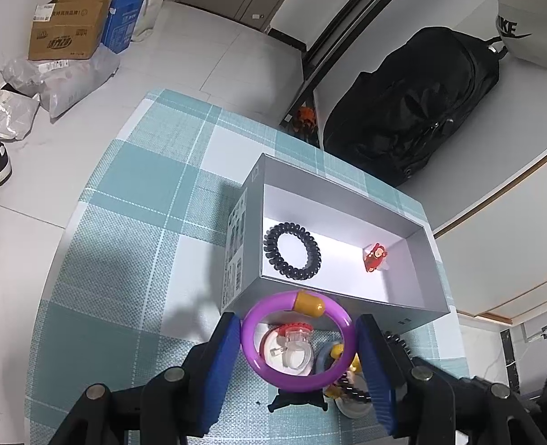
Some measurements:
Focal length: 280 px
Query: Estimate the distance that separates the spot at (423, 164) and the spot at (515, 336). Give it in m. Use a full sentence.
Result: Taking depth into account, the spot at (423, 164) and the spot at (515, 336) are 1.642m apart.
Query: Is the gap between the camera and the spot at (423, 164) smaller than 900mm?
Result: Yes
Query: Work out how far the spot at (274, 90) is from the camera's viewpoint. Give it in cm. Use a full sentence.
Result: Relative to the camera, the spot at (274, 90) sits at a depth of 138.3cm.
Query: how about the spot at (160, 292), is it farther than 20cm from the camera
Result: No
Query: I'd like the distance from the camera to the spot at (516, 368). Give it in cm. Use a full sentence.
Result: The spot at (516, 368) lies at roughly 106.2cm from the camera.
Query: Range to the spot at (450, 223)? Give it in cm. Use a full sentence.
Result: The distance from the camera to the spot at (450, 223) is 46.5cm.
